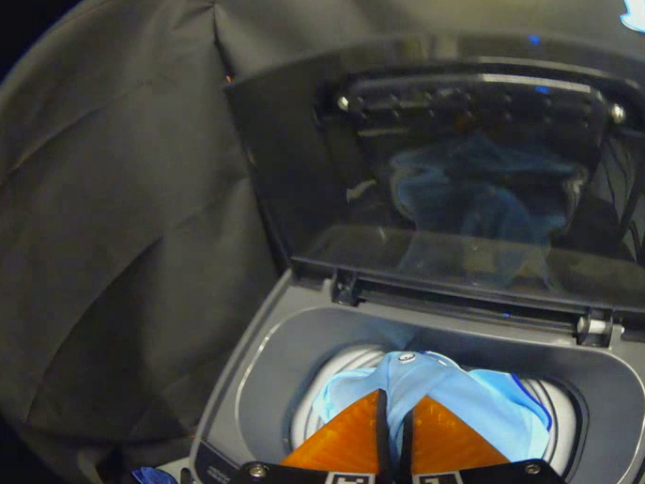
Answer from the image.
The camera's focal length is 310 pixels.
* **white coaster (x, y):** white coaster not visible
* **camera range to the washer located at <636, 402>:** 9.9 centimetres
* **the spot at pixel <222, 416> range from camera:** 23.3 centimetres
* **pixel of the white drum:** <562, 427>
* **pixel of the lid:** <298, 166>
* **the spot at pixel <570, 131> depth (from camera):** 10.8 centimetres
